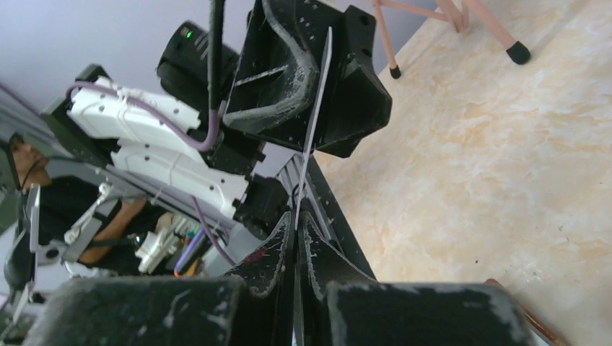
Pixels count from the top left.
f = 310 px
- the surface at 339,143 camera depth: 0.174 m
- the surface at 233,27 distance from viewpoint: 0.652 m
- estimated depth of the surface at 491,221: 0.317 m
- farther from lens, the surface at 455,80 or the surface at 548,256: The surface at 455,80
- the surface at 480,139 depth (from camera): 0.385 m
